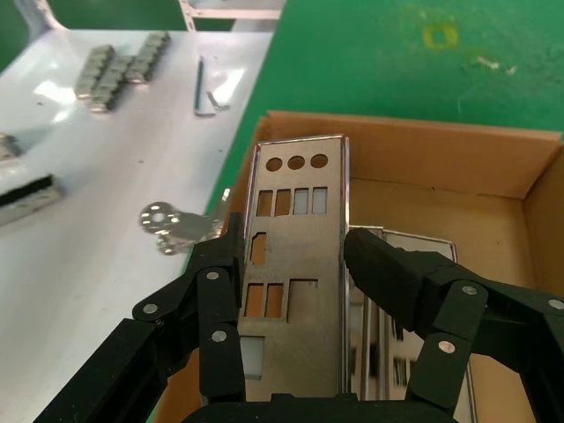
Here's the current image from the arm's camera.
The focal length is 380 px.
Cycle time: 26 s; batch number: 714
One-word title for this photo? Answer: Gripping
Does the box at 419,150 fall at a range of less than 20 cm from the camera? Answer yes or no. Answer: no
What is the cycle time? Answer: 26 s
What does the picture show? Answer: A black gripper holds a metal panel with cutouts over an open cardboard box, beside a white tray of metal parts on a green surface.
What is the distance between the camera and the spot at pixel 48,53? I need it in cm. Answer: 64.0
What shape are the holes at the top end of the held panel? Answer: Round
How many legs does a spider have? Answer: Eight
